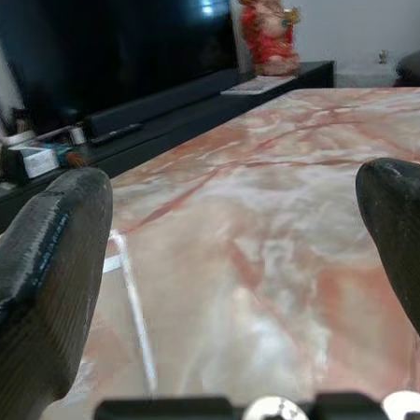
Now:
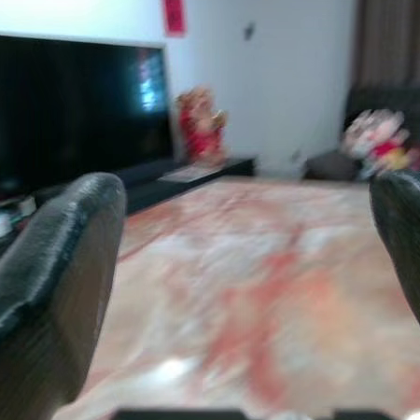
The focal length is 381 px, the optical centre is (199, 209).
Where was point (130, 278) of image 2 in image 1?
[176, 240]
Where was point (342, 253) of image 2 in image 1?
out of view
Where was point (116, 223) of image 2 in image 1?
on the gripper
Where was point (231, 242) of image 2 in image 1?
[325, 178]
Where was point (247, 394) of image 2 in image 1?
out of view
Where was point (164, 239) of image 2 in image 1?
[227, 175]
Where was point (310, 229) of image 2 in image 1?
out of view
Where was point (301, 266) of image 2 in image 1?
out of view
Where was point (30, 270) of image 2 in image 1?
on the gripper
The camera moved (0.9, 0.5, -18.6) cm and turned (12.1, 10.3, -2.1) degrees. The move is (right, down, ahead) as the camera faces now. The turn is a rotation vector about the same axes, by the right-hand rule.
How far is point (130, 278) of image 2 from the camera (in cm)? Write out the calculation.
Same point in image 1: (176, 240)
Lens distortion: small
With the camera's turn undone = (176, 240) rotated by (-12.1, -10.3, 2.1) degrees = (100, 324)
Parallax in y = 324 − 278 = 46 px
Pixels from centre = 324 − 209 = 115 px
Depth = (focal length × move down − pixels from centre × move ahead) ÷ parallax = (381 × 0.5 − 115 × (-18.6)) ÷ 46 = (190.5 − (-2139)) ÷ 46 = 2329.5 ÷ 46 = 50.6 cm
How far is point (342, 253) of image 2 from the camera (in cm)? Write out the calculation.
Same point in image 1: out of view, so can't triangulate
Depth by eye ≈ 52.5 cm
